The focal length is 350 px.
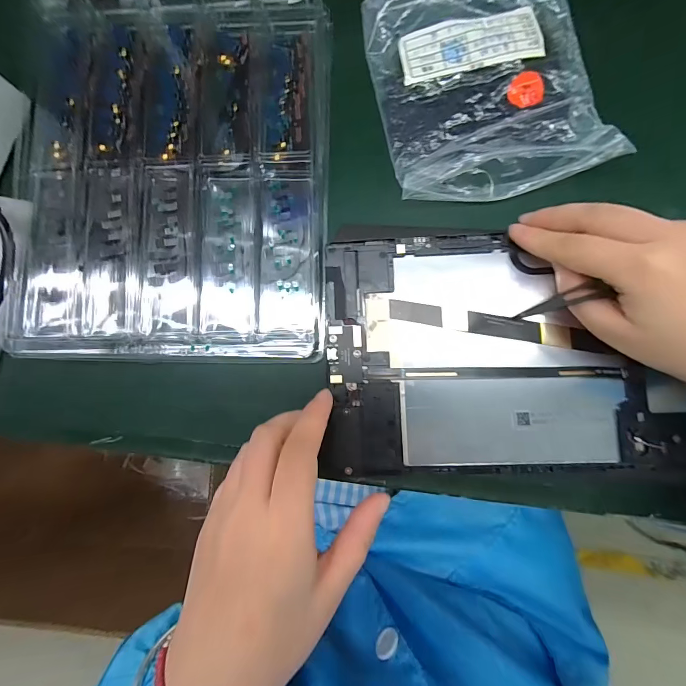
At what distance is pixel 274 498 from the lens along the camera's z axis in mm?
165

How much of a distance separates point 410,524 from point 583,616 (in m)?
0.19

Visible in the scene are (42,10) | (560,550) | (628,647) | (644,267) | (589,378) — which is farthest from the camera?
(628,647)

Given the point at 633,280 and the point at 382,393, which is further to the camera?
the point at 382,393

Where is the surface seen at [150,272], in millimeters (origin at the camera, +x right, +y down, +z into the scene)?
(-138, -51, 249)

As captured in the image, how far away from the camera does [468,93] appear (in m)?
0.24

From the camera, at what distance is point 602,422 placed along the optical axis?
0.726 feet

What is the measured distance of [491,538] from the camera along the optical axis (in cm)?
37.8

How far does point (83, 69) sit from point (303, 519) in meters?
0.34

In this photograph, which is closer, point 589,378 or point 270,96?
point 589,378

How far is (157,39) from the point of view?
0.814 feet

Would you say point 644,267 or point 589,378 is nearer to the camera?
point 644,267

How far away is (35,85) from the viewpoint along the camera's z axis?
0.790 feet

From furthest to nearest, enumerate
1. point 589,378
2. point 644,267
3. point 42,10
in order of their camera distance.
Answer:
point 42,10 > point 589,378 > point 644,267

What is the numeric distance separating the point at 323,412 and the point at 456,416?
9.0 centimetres

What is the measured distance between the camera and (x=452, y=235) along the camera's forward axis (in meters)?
0.23

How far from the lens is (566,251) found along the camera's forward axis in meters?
0.19

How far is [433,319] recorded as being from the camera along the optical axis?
224mm

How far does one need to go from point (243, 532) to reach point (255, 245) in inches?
6.71

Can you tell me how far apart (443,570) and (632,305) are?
1.030 feet

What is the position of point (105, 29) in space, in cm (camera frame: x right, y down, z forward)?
(-17.5, -23.2, 24.6)

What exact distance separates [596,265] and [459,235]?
0.08 meters

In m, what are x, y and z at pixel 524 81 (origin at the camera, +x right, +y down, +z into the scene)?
(0.127, -0.183, 0.241)
